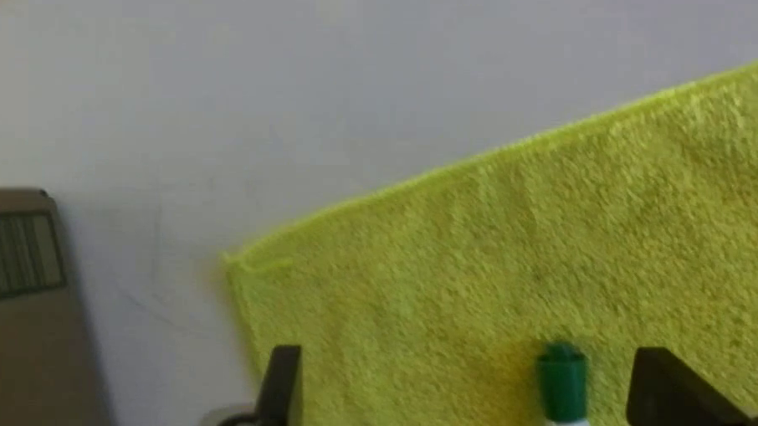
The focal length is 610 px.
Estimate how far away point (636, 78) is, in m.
0.220
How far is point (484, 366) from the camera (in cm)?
25.0
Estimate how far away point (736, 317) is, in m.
0.217
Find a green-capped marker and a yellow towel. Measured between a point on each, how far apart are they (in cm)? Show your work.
Green-capped marker: pixel (560, 365), depth ≈ 23.0 cm
Yellow towel: pixel (671, 227), depth ≈ 21.9 cm
Offset in the image plane ≈ 6.2 cm
Depth offset = 23.0 − 21.9 = 1.1 cm
Distance = √(offset in the image plane² + depth offset²) = √(6.2² + 1.1²) = 6.3 cm
